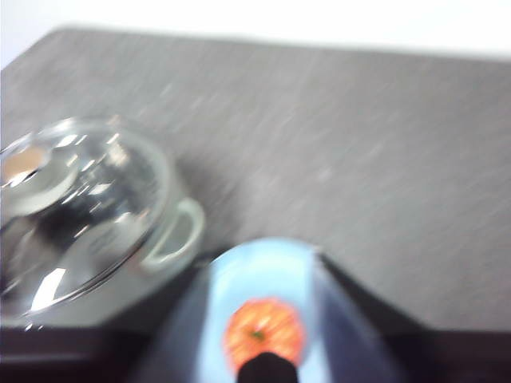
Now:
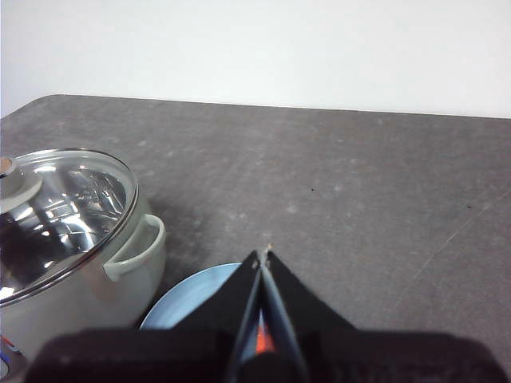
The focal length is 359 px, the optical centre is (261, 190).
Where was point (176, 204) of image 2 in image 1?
[205, 166]
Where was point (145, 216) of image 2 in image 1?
[182, 204]
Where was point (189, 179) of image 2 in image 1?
[217, 136]
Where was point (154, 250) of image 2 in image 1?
[193, 243]
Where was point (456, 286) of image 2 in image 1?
[493, 267]
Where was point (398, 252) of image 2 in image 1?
[436, 228]
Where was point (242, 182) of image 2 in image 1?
[272, 141]
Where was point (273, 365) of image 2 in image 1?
on the gripper
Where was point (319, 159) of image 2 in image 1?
[355, 114]
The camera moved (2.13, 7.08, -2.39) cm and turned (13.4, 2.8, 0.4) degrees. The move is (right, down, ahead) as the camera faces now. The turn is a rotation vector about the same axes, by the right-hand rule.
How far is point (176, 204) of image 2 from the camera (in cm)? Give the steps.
Same point in image 1: (205, 166)
Lens distortion: small
Without the rotation = (205, 166) rotated by (-13.4, -2.8, -0.4) degrees = (186, 251)
Shift in y = 251 - 204 = 47 px
Pixels from centre = 251 - 190 = 61 px
Depth = (focal length * move down - pixels from centre * move ahead) / shift = (359 * 7.08 - 61 * (-2.39)) / 47 = (2541.72 - (-145.79)) / 47 = 2687.51 / 47 = 57.2 cm
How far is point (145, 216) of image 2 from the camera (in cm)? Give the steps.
Same point in image 1: (182, 204)
Lens distortion: small
Without the rotation = (182, 204) rotated by (-13.4, -2.8, -0.4) degrees = (160, 292)
Shift in y = 292 - 216 = 76 px
Pixels from centre = 292 - 190 = 102 px
Depth = (focal length * move down - pixels from centre * move ahead) / shift = (359 * 7.08 - 102 * (-2.39)) / 76 = (2541.72 - (-243.78)) / 76 = 2785.5 / 76 = 36.7 cm
